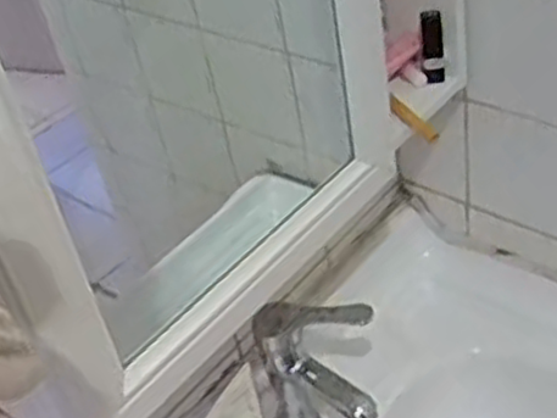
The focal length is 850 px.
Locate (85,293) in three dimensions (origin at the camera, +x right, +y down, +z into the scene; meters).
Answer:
(-0.113, 0.049, 0.527)

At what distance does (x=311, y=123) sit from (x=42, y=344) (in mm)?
698

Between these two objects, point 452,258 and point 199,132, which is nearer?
point 452,258

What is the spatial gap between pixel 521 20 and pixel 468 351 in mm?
366

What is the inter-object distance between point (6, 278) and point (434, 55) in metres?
0.524

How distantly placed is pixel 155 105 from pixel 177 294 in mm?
364

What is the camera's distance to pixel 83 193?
257.5 cm

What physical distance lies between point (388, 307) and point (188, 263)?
0.327m

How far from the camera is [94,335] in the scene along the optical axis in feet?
1.804

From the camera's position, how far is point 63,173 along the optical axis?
2565 millimetres

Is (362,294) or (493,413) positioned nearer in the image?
(493,413)

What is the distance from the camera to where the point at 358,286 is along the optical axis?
3.353 ft

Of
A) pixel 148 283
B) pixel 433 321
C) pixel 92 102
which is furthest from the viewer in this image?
pixel 92 102

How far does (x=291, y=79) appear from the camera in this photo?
1.136 m

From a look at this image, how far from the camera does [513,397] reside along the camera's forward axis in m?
0.915

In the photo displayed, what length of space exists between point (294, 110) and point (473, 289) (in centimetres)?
35.6

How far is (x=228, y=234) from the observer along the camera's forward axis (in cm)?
120.2

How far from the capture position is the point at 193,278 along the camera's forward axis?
1.205 metres

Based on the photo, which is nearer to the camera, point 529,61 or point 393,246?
point 529,61

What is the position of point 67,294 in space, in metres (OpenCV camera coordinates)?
(-0.120, 0.048, 0.515)

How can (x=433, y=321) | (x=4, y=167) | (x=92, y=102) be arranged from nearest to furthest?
(x=4, y=167) < (x=433, y=321) < (x=92, y=102)

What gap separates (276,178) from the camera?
1220mm

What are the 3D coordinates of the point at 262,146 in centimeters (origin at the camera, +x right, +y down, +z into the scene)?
(-2.2, -9.1, 125.3)
